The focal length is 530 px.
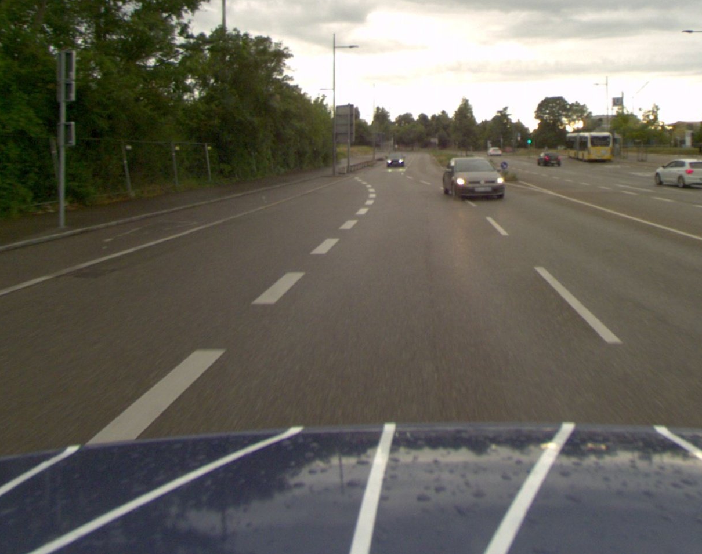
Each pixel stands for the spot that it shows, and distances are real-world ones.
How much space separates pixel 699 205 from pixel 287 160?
28.1 m

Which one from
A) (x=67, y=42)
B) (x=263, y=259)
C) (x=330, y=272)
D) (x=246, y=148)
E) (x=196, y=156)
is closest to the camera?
(x=330, y=272)

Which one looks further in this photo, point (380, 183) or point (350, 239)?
point (380, 183)

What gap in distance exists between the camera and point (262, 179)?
30458 millimetres

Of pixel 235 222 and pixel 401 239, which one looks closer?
pixel 401 239

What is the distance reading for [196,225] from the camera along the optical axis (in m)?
13.5

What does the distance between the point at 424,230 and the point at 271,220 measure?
15.6 feet

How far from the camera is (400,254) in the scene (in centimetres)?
915

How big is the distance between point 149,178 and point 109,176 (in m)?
3.35

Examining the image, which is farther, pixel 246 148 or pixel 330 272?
pixel 246 148

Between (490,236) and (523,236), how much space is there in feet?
2.14

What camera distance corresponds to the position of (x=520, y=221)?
12.3m

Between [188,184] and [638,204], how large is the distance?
17.5 m

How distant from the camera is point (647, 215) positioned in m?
12.9

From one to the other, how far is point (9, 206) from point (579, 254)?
42.5 ft

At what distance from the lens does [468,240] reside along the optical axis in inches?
397

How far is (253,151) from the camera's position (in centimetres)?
3117

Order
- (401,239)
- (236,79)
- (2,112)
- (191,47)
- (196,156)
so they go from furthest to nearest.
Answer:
(236,79) → (196,156) → (191,47) → (2,112) → (401,239)

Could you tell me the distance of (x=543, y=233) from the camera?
10.4m

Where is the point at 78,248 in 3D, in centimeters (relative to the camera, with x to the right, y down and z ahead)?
(-508, -62, 1047)

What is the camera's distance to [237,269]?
27.7 feet

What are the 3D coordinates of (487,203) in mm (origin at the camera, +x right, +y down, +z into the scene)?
(4447, -2357, 16684)

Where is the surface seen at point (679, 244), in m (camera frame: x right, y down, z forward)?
(5.69, -0.54, 8.81)
